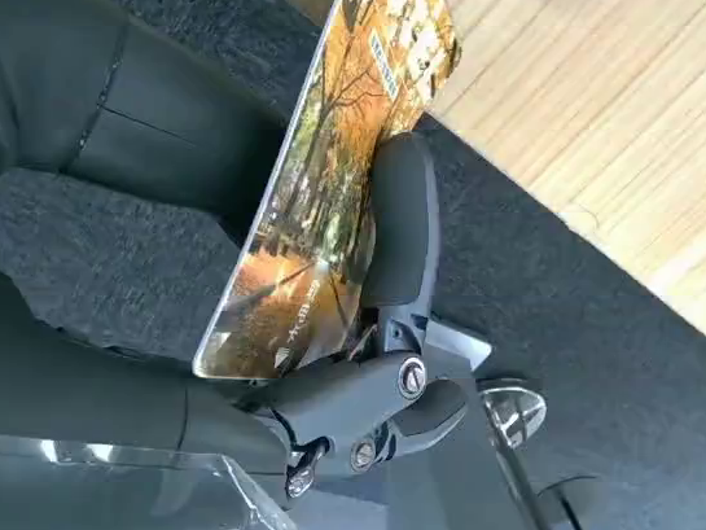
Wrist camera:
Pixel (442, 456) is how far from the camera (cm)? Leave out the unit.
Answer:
102.8
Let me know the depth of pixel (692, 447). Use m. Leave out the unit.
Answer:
1.901
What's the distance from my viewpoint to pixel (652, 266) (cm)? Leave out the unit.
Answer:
19.0
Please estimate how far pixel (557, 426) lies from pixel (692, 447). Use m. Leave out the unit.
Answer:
0.632
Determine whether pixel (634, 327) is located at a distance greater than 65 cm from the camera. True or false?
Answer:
True
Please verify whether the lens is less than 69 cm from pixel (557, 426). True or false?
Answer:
False
